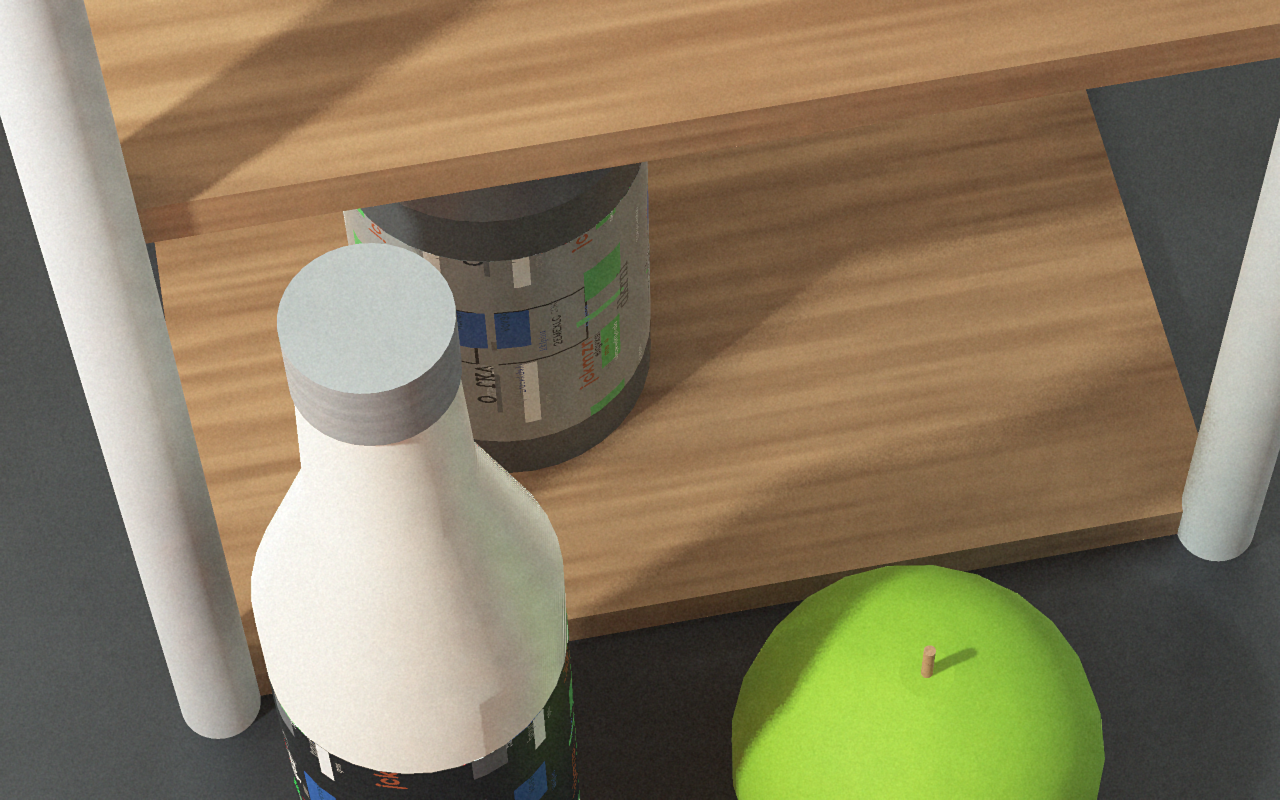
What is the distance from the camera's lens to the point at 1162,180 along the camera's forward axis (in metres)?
0.842

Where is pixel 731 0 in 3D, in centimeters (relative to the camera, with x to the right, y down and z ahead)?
(1.7, -7.6, 62.1)

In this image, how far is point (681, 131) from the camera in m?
0.610

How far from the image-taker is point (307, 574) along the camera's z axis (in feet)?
1.965

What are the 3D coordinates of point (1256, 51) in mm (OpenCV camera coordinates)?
(117, -66, 623)

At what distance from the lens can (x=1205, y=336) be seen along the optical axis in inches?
32.18

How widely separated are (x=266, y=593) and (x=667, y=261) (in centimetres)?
22.7

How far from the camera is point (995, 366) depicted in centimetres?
80.1

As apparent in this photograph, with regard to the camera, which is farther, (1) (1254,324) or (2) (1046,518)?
(2) (1046,518)

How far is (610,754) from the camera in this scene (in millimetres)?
760

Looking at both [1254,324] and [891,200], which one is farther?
[891,200]

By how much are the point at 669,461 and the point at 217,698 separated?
0.405 feet

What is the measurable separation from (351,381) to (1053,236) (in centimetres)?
31.9

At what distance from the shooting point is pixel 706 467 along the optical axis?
30.99 inches

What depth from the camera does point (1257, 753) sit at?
2.487ft

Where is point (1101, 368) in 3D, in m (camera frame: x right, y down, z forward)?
(0.113, -0.008, 0.800)

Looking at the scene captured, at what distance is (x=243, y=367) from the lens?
804 millimetres

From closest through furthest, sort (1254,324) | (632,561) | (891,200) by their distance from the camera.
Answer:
(1254,324), (632,561), (891,200)

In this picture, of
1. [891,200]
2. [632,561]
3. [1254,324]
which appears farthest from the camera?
[891,200]

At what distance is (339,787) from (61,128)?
157 millimetres

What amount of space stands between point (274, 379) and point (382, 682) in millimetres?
208

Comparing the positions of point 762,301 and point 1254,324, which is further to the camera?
point 762,301

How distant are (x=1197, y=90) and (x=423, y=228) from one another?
0.821ft
